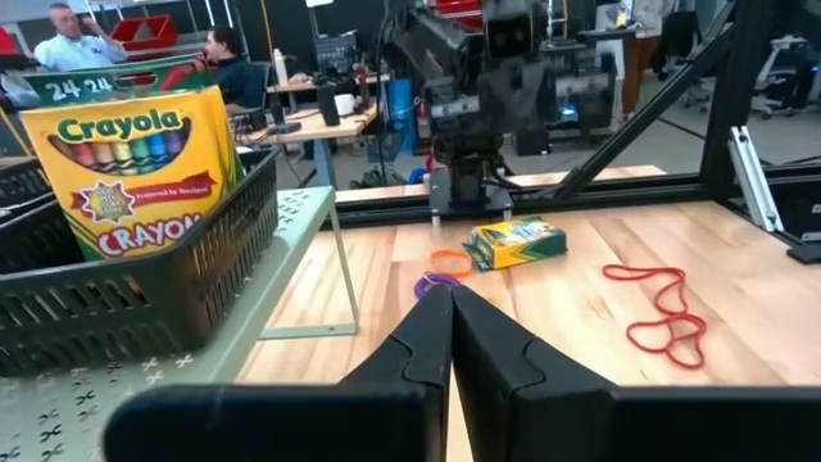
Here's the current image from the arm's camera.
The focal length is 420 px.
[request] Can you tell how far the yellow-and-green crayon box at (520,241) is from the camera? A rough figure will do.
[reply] Close to 0.51 m.
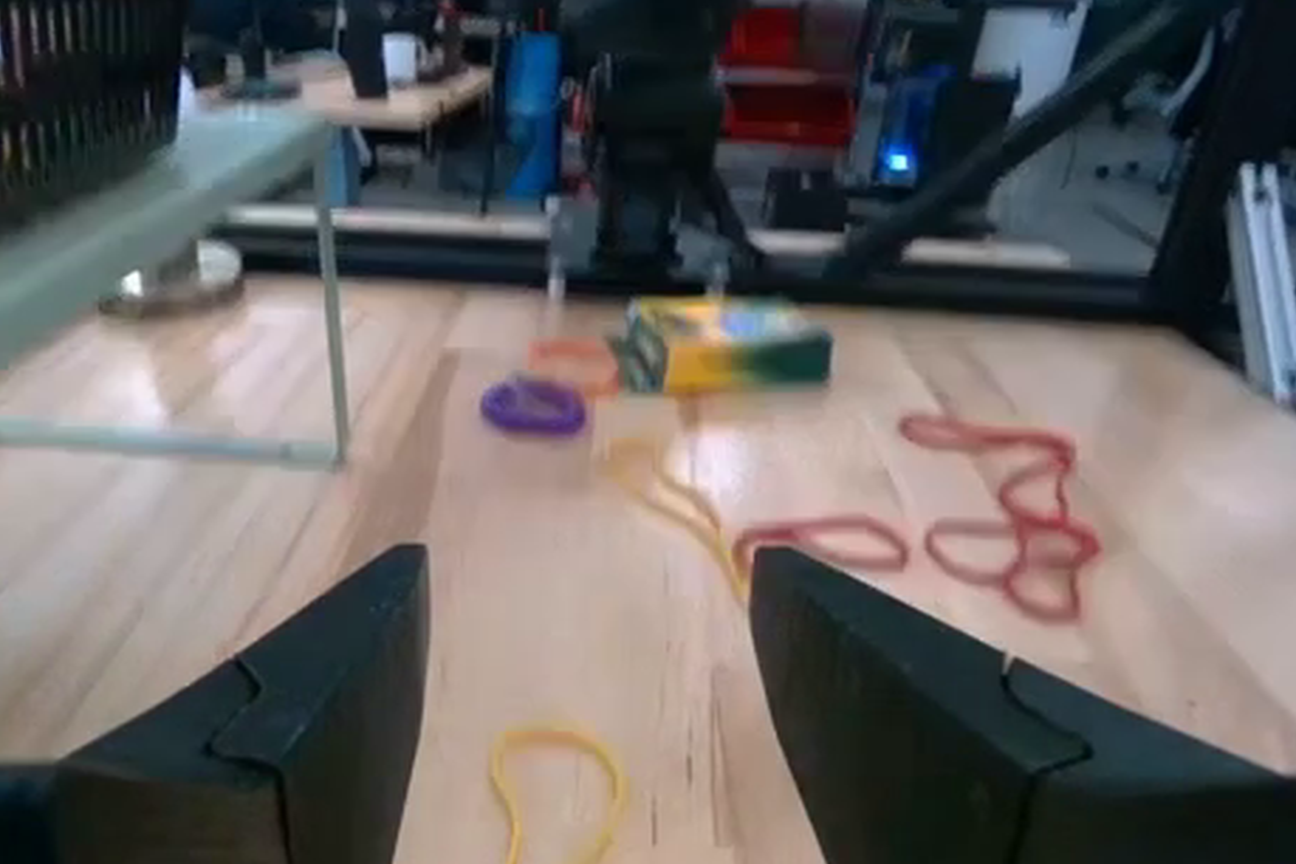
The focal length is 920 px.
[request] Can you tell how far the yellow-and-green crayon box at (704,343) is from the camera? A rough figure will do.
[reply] Close to 0.49 m.
